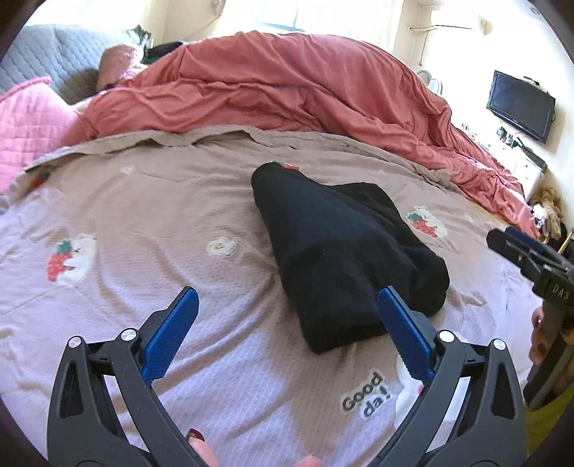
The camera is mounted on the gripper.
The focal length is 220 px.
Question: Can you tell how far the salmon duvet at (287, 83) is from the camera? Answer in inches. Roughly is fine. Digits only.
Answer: 20

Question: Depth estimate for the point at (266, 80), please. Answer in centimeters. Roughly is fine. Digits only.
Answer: 48

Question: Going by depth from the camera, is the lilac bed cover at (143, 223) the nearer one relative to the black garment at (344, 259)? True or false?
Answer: false

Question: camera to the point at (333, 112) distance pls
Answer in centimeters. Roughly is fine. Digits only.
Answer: 54

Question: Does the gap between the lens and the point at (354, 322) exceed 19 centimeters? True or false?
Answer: false

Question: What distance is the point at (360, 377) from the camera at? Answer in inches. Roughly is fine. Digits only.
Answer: 6

